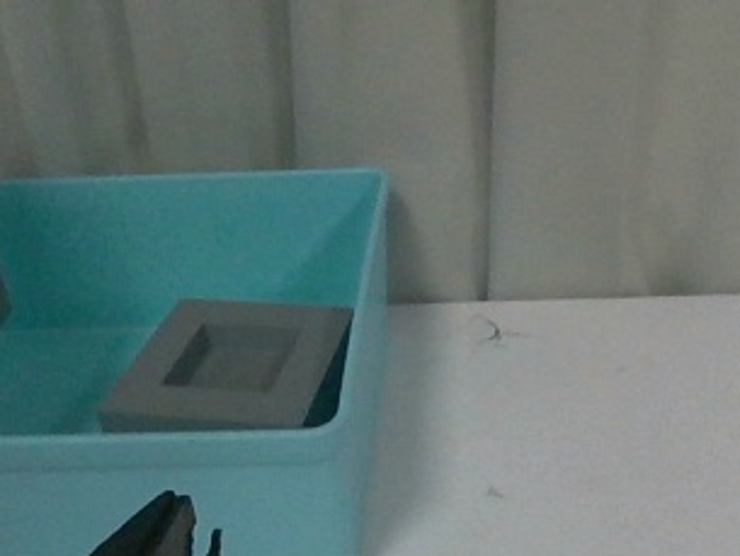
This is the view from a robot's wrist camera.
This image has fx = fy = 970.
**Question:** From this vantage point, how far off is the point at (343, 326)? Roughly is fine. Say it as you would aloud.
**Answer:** Four hundred fifty-five millimetres.

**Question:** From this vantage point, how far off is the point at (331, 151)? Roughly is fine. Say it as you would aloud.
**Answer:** Five hundred sixty-three millimetres.

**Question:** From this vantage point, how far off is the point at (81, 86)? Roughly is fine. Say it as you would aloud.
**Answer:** Five hundred sixty-one millimetres.

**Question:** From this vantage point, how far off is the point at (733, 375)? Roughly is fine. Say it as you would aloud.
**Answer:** Five hundred thirty-five millimetres.

